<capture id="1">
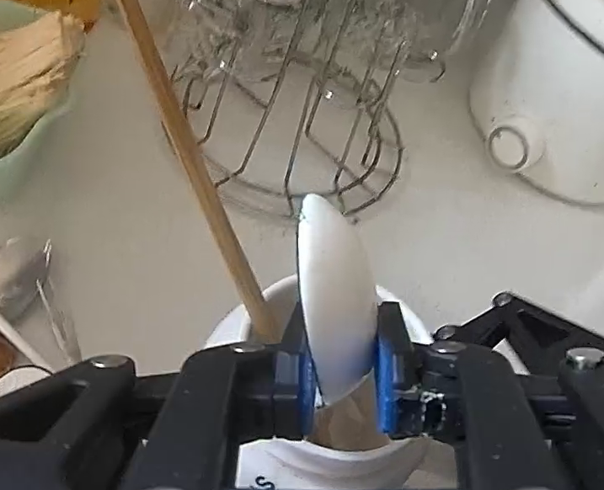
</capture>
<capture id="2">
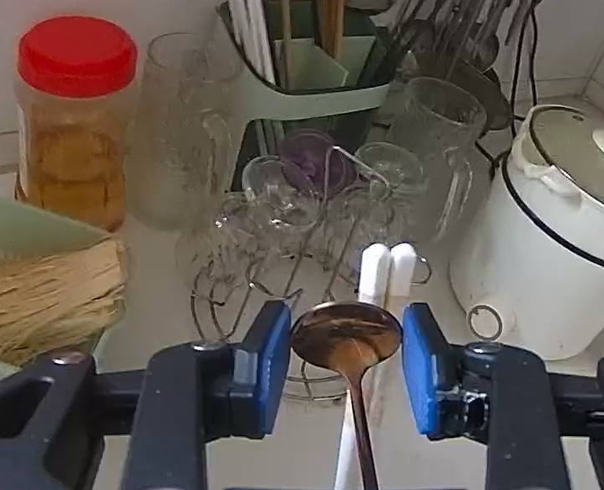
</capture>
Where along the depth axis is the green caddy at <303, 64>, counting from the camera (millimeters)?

544 millimeters.

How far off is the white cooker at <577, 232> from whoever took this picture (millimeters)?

458 millimeters.

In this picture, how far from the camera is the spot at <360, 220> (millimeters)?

505 millimeters.

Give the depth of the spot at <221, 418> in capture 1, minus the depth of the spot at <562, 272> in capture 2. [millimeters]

-399 millimeters.

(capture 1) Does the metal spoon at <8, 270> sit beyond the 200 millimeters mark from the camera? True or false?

True.

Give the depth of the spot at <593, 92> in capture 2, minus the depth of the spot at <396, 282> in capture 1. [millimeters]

695 millimeters.

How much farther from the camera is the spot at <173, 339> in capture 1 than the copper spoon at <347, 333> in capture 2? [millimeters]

163 millimeters.

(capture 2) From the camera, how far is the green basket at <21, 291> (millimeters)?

376 millimeters.

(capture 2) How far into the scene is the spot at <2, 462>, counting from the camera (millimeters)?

68 millimeters.

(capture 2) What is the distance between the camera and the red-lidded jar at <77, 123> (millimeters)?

429 millimeters.

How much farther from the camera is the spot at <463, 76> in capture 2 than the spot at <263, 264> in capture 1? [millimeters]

266 millimeters.

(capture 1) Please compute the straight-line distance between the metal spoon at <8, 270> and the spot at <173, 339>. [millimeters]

93 millimeters.

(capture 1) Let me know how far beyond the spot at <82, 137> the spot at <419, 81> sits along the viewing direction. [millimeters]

129 millimeters.

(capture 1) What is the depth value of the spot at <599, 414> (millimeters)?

80 millimeters.

